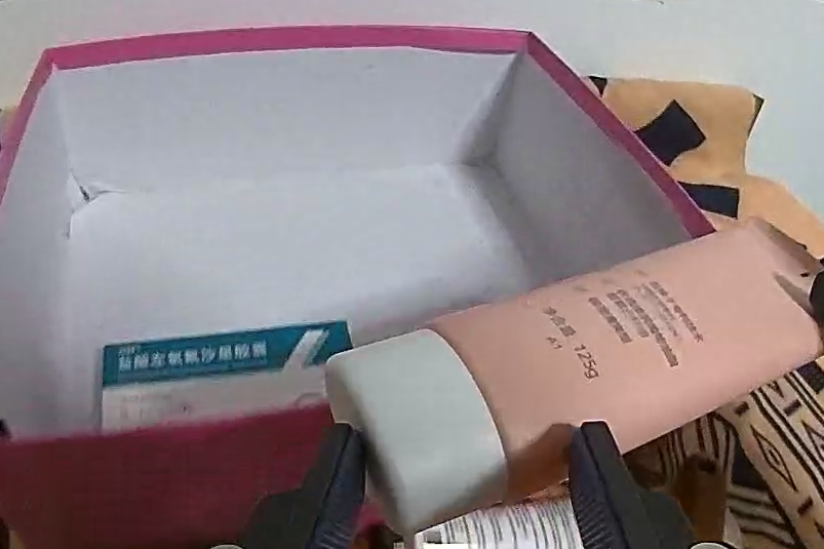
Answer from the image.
For the part of the pink box at (247, 179) to be kept by the crop, which half of the frame should be trimmed off, right or left?
Answer: Right
Suppose the robot wants the pink box at (247, 179) dead centre in its view. Should it rotate the camera left or right?
Answer: Left
